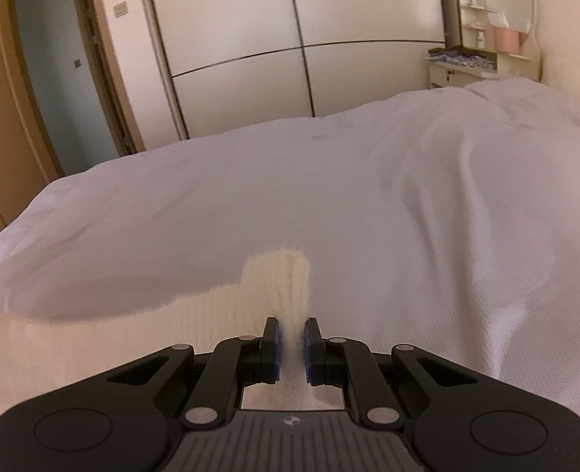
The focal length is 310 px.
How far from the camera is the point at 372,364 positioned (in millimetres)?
78

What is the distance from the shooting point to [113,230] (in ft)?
1.684

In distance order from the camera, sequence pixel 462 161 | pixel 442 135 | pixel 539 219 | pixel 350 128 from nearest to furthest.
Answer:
pixel 539 219, pixel 462 161, pixel 442 135, pixel 350 128

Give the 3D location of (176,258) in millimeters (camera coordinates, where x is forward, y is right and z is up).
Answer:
(408, -159, -30)

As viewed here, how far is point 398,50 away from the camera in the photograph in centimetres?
145.8

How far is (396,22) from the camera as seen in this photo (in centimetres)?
136.7

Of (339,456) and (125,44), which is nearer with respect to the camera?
(339,456)

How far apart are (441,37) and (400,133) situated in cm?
142.5

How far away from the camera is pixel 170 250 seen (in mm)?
427

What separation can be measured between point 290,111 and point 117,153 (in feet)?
6.400

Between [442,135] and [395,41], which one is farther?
[395,41]

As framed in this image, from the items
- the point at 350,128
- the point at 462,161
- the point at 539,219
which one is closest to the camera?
the point at 539,219

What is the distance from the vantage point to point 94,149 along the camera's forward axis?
2551 millimetres

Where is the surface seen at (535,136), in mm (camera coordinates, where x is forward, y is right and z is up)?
(397, 434, 189)

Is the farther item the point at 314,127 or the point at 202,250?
the point at 314,127

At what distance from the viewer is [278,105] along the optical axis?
5.538ft

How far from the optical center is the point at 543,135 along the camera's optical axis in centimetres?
40.0

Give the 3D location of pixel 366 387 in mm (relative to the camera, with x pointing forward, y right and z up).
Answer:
(66, 19, -36)

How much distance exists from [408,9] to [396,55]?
315 millimetres

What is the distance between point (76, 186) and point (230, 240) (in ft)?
2.505

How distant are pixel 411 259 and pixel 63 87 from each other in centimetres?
328.4

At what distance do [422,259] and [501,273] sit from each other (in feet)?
0.305

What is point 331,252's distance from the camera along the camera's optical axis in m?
0.364
